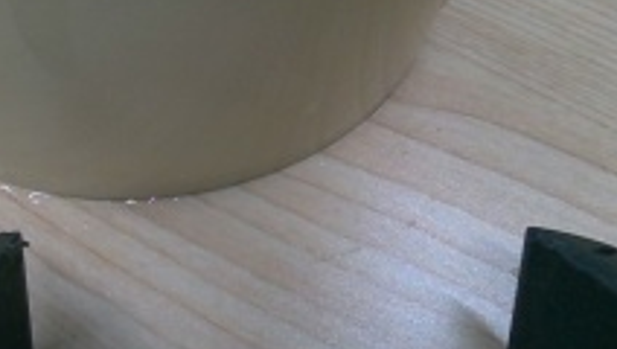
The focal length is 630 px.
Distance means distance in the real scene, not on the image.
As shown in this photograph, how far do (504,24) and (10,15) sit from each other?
0.11m

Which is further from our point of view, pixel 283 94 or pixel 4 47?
pixel 283 94

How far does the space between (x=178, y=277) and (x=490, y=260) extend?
0.06 m

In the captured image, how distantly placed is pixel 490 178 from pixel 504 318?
0.03 meters

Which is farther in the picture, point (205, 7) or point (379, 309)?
point (379, 309)

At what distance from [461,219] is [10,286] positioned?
0.08 meters

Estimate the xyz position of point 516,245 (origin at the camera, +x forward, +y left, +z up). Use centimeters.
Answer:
(11.9, -3.7, -1.3)

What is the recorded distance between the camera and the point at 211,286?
107mm

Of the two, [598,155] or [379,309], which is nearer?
[379,309]

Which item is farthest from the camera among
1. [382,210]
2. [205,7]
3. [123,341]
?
[382,210]

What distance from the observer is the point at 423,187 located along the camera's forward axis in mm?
123

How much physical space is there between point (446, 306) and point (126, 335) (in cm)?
5.4

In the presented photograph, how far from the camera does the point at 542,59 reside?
14.5 centimetres

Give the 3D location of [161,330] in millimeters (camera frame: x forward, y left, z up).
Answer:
(101, 24, -26)

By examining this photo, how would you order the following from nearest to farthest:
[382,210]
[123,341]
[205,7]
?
[205,7] < [123,341] < [382,210]

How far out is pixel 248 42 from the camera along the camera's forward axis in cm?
8.6

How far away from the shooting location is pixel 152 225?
0.367 ft

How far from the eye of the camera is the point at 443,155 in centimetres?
12.8

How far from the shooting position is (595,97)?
0.14 m

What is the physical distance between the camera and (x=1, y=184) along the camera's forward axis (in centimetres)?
11.2

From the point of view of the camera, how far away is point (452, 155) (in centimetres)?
12.8

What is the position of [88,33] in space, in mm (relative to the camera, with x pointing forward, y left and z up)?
(77, 27, 18)

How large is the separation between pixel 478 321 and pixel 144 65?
0.07 meters
